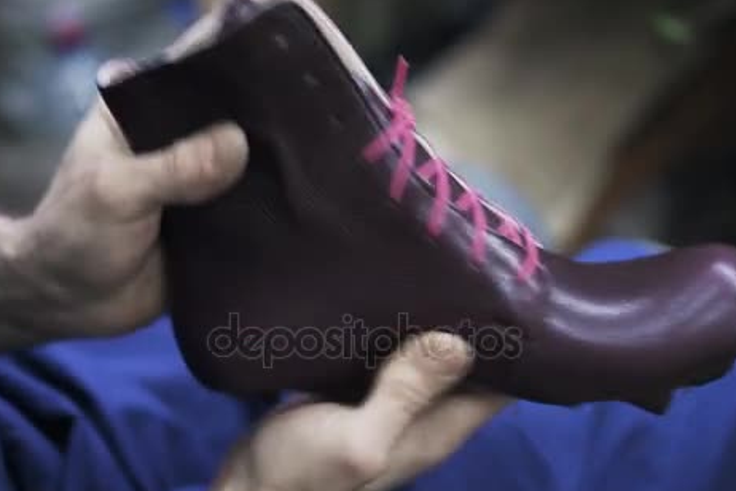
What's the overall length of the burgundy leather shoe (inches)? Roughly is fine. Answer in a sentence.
The longest side of the burgundy leather shoe is approximately 12 inches.
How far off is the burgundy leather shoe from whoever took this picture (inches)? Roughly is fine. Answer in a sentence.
Along the camera's viewing axis, the burgundy leather shoe is 26 inches out.
